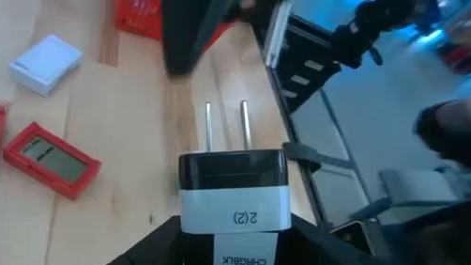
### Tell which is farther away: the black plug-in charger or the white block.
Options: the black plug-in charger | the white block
the white block

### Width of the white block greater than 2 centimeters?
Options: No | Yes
Yes

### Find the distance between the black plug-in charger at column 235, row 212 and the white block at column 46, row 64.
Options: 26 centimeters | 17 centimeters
26 centimeters

